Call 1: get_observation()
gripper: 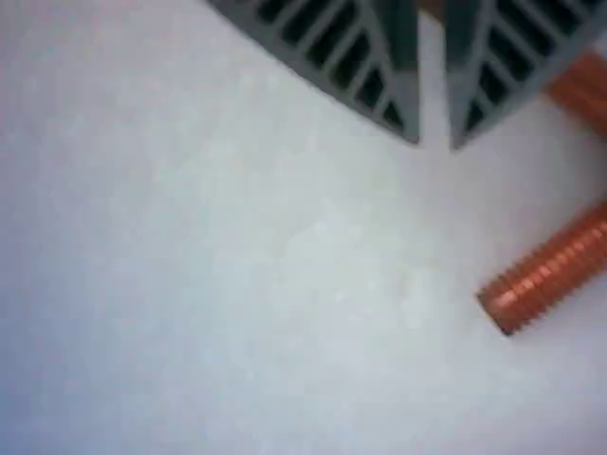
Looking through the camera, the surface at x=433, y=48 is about 15.6 centimetres away.
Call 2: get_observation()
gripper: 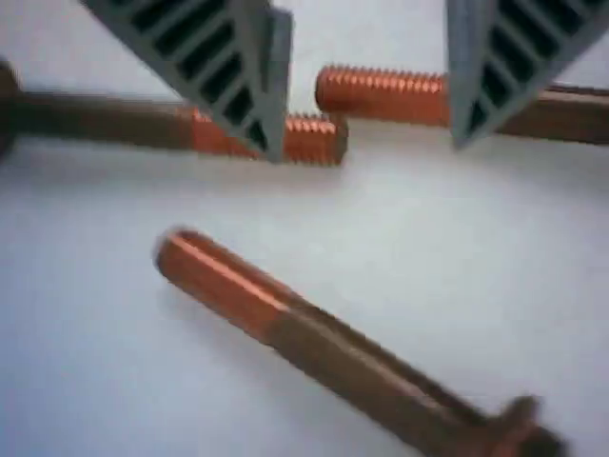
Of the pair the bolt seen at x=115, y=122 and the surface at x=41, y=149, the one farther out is the surface at x=41, y=149.
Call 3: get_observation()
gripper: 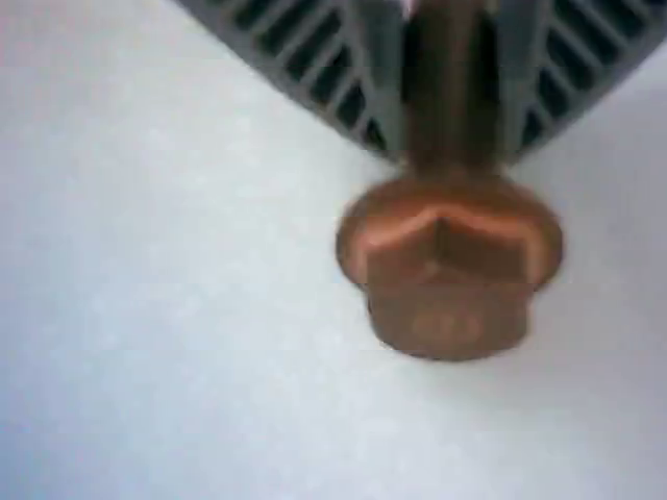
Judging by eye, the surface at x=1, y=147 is 10.9 centimetres from the camera.
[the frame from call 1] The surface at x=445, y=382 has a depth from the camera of 15.0 centimetres.
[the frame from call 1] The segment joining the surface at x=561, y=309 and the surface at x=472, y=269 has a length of 3.2 centimetres.
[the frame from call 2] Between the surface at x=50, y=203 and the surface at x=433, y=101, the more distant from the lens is the surface at x=50, y=203.
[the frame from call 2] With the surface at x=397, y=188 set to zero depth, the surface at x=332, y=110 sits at -2.6 centimetres.
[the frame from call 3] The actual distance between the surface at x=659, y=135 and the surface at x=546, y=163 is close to 2.7 centimetres.
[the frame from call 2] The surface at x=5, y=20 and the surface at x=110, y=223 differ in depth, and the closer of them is the surface at x=5, y=20.
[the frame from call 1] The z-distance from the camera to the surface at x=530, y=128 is 15.0 centimetres.
